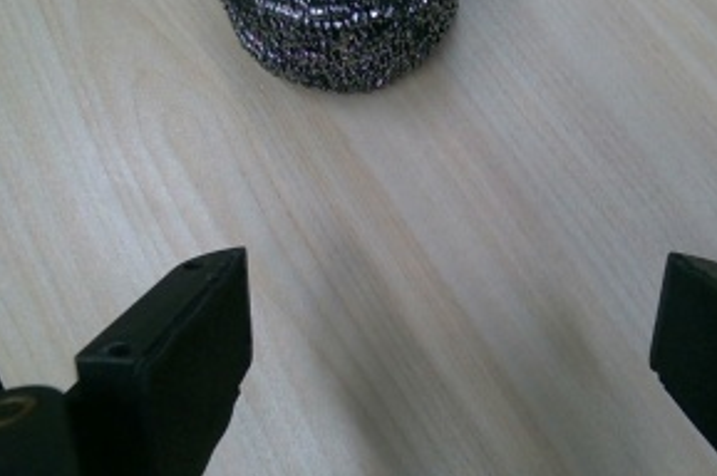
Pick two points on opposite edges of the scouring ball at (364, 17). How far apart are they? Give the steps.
Actual span ≈ 5.0 cm
Endpoints: (229, 17), (455, 17)
Span in the image = 455 − 229 = 226 px
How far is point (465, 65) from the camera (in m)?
0.138
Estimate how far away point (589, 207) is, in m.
0.129
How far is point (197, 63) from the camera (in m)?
0.144
